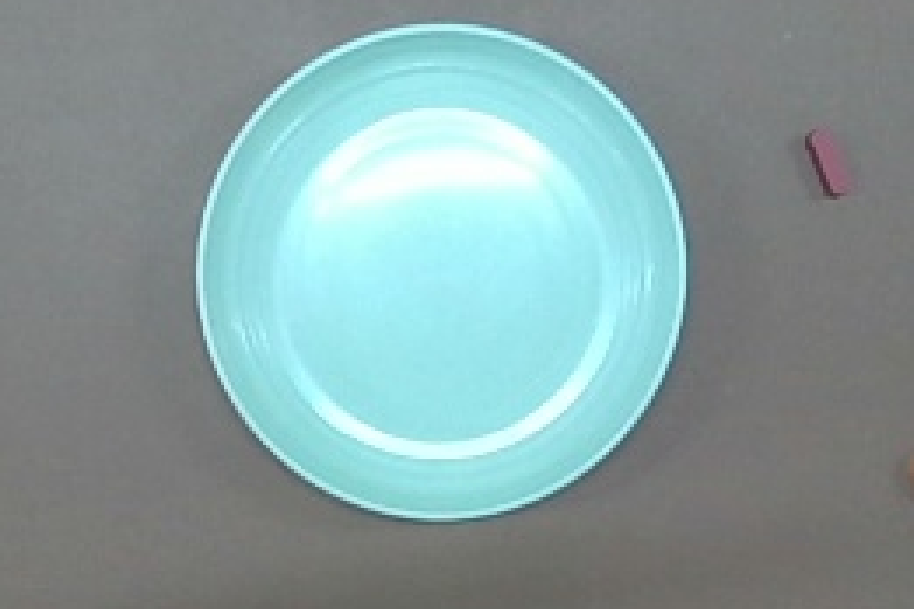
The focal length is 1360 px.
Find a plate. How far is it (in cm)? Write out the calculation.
Location: (442, 250)
Opposite edges: (441, 26), (441, 519)
Apparent size = 519 − 26 = 493 px
Physical size ≈ 19.8 cm
Depth = focal length × physical size ÷ apparent size = 1360 × 19.8 ÷ 493 = 54.6 cm
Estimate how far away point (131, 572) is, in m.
0.587
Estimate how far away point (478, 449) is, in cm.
57.2
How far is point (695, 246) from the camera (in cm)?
57.0
